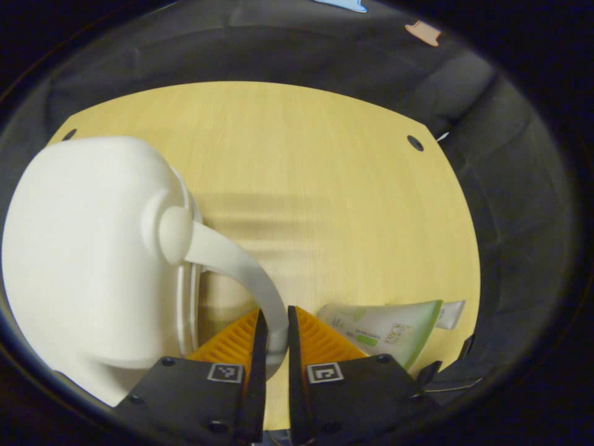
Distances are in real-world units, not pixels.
Question: Judging from the image, how far is the point at x=205, y=169 from the point at x=308, y=203?
Answer: 17.2 centimeters

Question: From where this photo was taken, how far away is the point at x=292, y=284?
Answer: 24.7 centimeters

Question: Length of the straight line joining the point at x=292, y=284 and the point at x=231, y=345?
Answer: 16.3 centimeters

